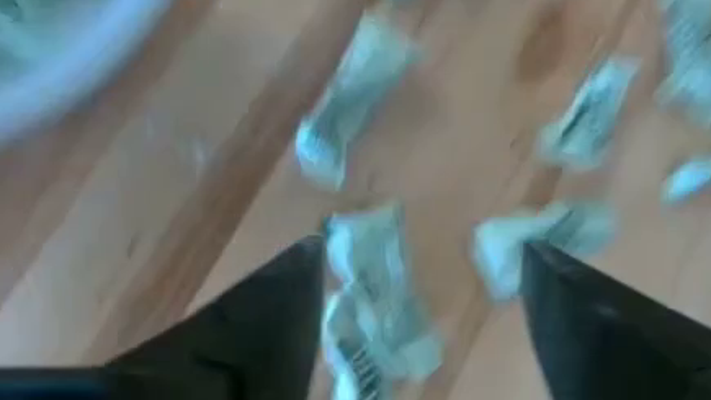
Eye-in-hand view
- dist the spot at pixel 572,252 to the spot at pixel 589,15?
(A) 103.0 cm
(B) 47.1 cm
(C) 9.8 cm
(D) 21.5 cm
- C
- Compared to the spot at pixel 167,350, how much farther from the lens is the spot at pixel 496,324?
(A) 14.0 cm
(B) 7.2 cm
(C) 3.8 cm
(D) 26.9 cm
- A
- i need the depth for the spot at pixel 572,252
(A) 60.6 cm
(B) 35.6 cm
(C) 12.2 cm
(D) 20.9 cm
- D
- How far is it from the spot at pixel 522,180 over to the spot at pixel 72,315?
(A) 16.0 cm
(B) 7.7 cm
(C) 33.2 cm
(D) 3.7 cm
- A
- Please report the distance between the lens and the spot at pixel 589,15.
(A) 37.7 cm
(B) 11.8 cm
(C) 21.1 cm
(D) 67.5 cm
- C
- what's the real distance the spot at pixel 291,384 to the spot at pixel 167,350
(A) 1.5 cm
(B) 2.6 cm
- B
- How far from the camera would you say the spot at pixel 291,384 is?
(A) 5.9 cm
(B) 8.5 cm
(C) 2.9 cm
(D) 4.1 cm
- B
